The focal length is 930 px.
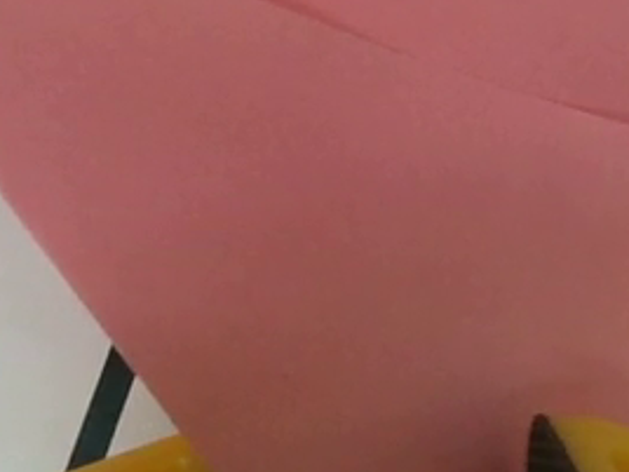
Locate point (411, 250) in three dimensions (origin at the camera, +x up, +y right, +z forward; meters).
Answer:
(-0.001, 0.011, 0.106)

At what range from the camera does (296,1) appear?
11.0 centimetres

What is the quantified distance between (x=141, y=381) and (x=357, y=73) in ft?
0.14

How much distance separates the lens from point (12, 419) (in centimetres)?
11.5

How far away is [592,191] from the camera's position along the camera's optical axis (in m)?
0.11

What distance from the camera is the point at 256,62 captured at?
0.11 meters

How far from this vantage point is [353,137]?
0.349 ft

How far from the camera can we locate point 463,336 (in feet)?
0.35

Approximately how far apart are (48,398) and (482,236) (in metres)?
0.06

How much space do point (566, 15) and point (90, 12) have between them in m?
0.06

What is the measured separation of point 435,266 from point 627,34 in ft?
0.12

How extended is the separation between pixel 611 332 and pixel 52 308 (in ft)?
0.22

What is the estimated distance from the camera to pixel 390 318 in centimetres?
10.6

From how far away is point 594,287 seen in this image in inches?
4.23

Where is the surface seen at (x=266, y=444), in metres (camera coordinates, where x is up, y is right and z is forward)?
(-0.023, -0.005, 0.107)

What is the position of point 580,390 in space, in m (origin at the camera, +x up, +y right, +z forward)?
(-0.018, 0.031, 0.108)

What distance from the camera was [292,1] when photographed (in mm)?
110

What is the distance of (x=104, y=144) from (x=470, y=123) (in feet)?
0.14
